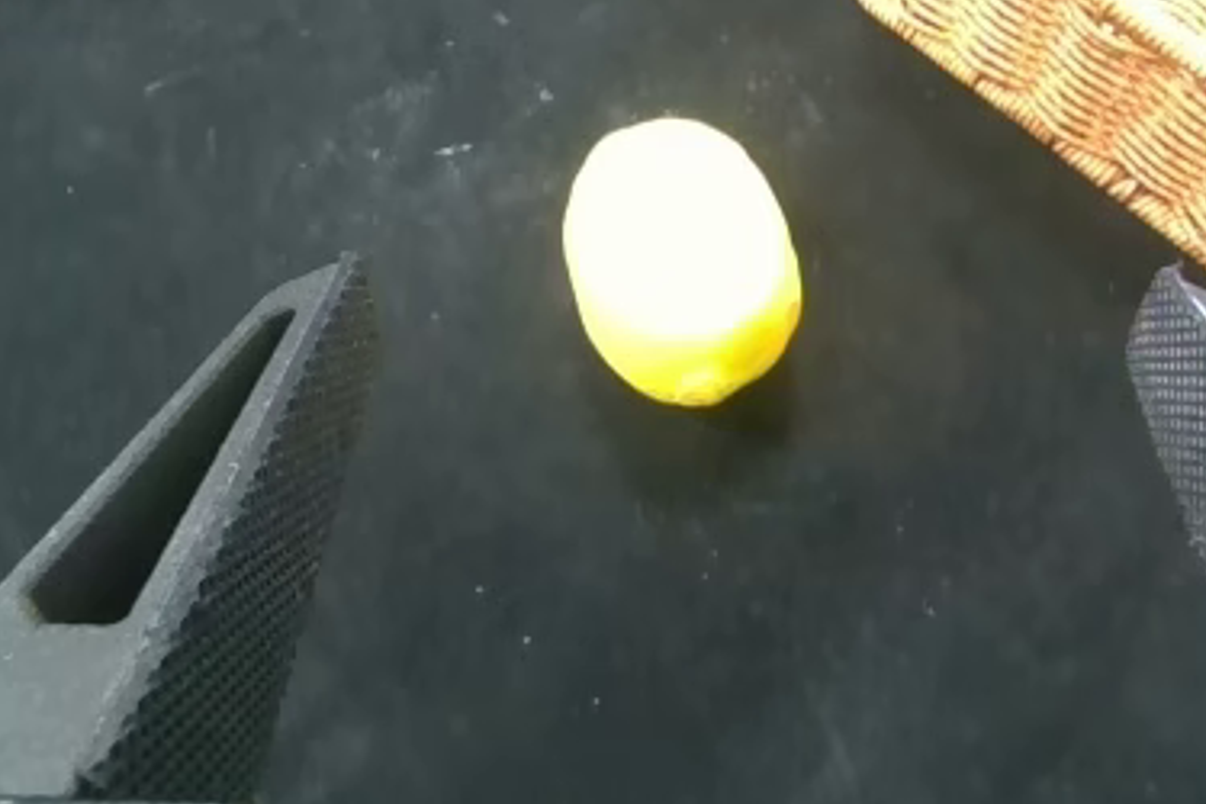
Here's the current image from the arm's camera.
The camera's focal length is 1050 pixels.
Is the breadth of the lemon seen at (686, 278) smaller than 10 centimetres?
Yes
Give me the depth of the lemon seen at (686, 278). No need to be exact.
Around 27 centimetres
